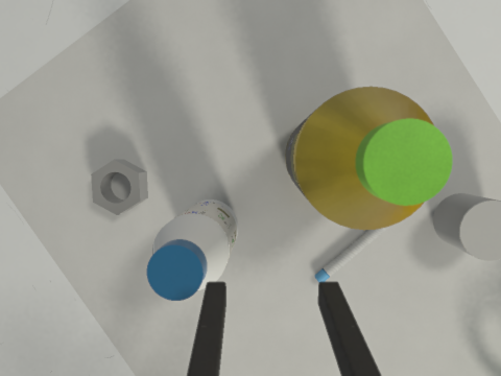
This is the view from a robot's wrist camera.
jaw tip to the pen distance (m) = 0.156
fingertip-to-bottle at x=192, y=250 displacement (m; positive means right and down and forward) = -0.039, -0.005, 0.033
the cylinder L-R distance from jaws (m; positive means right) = 0.149
